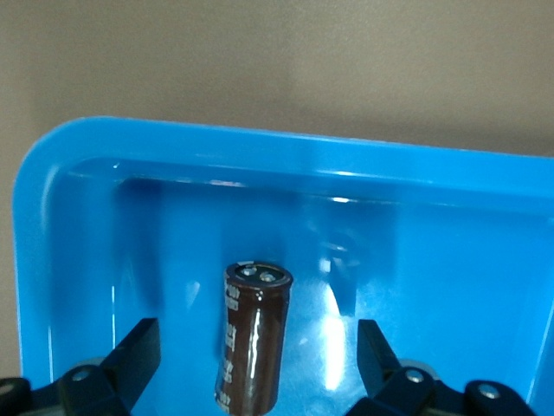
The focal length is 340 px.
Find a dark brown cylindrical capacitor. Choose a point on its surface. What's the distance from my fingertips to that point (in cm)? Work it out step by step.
Where the fingertips would meet: pixel (258, 338), depth ≈ 16.4 cm
Dark brown cylindrical capacitor: pixel (256, 285), depth ≈ 13.4 cm
Forward = object depth − fingertip depth = 13.4 − 16.4 = -3.0 cm
Right of the fingertips ≈ 0.1 cm
Down from the fingertips ≈ -3.3 cm
Straight-line distance = √(forward² + right² + down²) = √((-3.0)² + 0.1² + (-3.3)²) = 4.5 cm
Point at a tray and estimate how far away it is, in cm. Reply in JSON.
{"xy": [428, 242], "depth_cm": 15.7}
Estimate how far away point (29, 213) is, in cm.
12.5
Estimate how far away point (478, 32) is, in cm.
14.2
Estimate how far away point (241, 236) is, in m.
0.157
